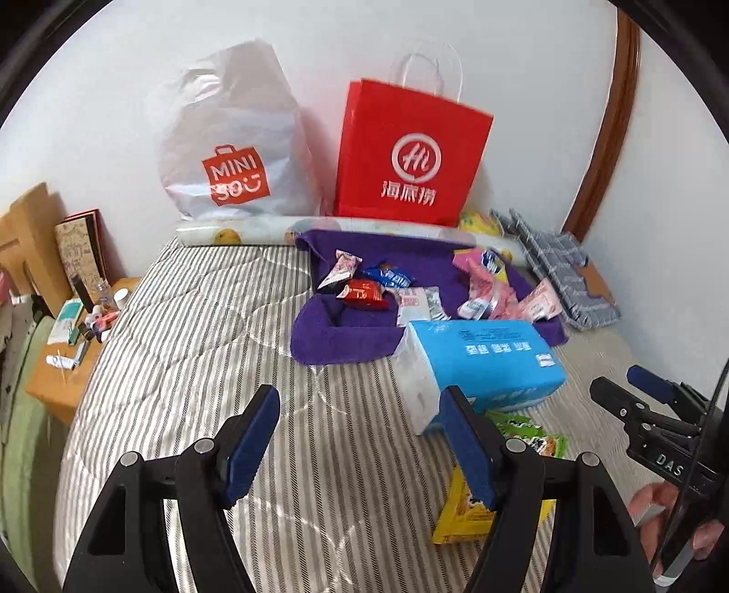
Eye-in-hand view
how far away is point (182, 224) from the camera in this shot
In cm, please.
Point (182, 224) sits about 34.8 centimeters away.
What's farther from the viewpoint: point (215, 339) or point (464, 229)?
That's point (464, 229).
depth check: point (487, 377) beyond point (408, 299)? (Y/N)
N.
